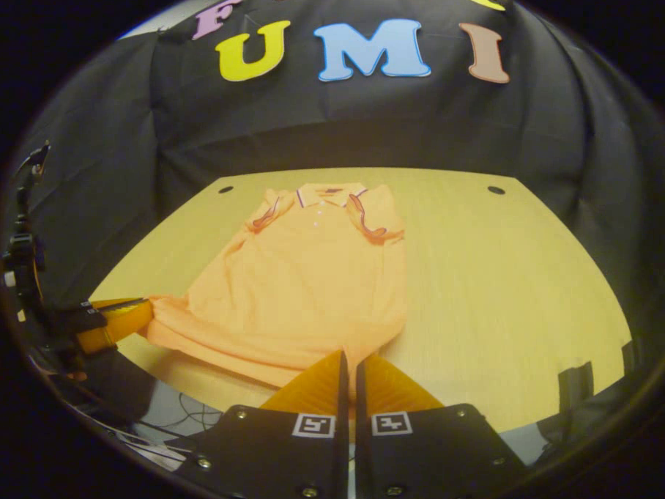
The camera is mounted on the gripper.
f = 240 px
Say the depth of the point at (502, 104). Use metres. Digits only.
0.46
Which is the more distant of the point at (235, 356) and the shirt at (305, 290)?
shirt at (305, 290)
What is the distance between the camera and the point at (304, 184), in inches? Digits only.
26
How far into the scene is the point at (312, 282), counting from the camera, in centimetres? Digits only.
34
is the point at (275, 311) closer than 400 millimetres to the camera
Yes.
